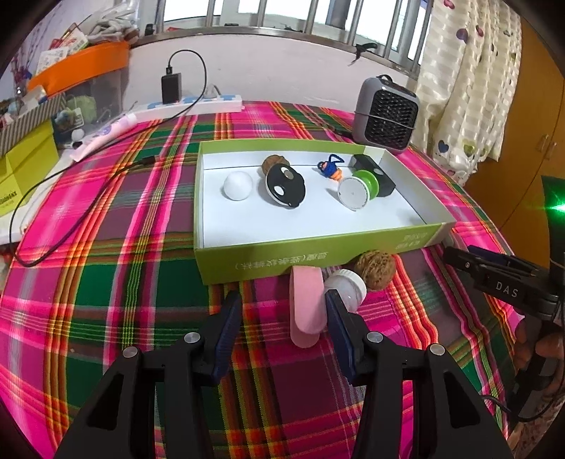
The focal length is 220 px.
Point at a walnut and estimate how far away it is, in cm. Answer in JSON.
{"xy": [375, 269], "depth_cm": 13.3}
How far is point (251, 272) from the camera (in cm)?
13.3
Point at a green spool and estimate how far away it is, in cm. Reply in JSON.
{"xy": [357, 190], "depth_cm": 18.9}
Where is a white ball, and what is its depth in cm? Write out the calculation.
Location: (237, 185)
Edge pixels: (231, 199), (245, 171)
Apparent size = √((245 − 231)² + (199 − 171)²) = 31 px
Actual size ≈ 2.7 cm
Distance = focal length × actual size / apparent size = 220 × 2.7 / 31 = 19.2 cm
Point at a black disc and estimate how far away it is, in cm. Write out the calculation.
Location: (284, 185)
Edge pixels: (267, 170), (302, 200)
Apparent size = √((302 − 267)² + (200 − 170)²) = 46 px
Actual size ≈ 4.1 cm
Distance = focal length × actual size / apparent size = 220 × 4.1 / 46 = 19.6 cm
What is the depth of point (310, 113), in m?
0.45
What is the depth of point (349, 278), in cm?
12.3
